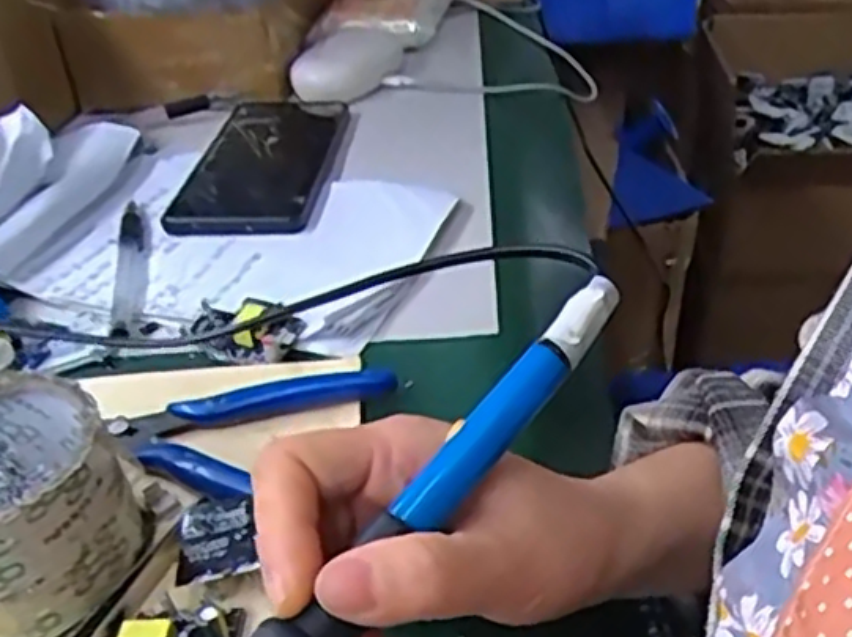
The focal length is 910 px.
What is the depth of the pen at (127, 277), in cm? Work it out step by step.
Edge pixels: (138, 205), (125, 337)
Actual span across the line of sight ≈ 6.8 cm
Span in the image = √((138 - 125)² + (337 - 205)²) = 133 px
Distance from the camera = focal length × actual span / span in the image = 910 × 6.8 / 133 = 46.5 cm
